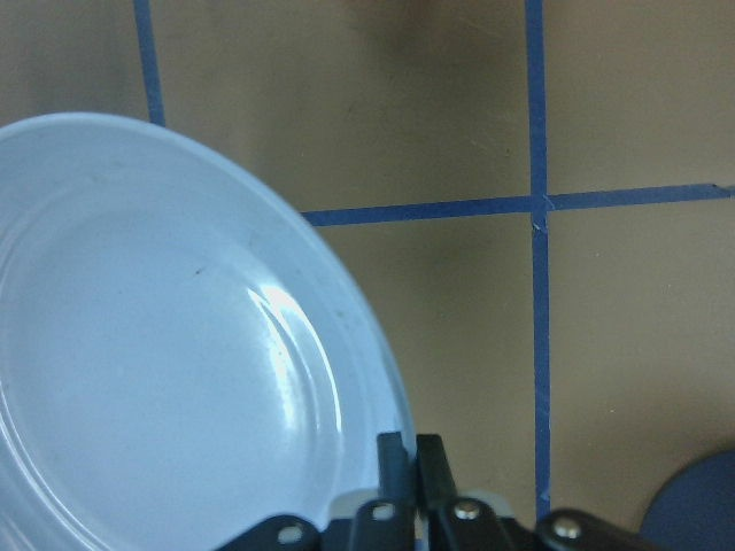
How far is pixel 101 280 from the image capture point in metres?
0.177

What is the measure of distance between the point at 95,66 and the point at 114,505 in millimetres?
273

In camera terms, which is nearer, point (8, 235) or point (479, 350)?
point (8, 235)

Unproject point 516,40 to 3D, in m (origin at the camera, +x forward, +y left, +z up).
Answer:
(0.317, -0.087, 0.140)

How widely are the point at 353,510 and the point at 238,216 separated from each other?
89 millimetres

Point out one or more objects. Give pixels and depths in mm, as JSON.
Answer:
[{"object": "blue plate", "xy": [151, 344], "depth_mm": 181}]

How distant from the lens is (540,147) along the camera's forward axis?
1.072 ft

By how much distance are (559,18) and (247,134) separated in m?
0.200

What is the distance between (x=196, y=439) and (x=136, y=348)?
38 mm

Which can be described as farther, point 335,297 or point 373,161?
point 373,161

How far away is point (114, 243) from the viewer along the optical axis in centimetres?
17.2

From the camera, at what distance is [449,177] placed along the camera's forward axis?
334 mm

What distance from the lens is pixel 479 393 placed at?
0.357m

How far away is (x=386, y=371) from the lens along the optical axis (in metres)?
0.157

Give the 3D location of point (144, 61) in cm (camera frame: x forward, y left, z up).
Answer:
(33.6, 14.2, 13.5)

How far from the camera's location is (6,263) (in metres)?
0.177

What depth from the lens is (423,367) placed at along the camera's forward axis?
0.357 metres

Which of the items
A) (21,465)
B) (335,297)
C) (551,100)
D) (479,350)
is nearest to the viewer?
(335,297)
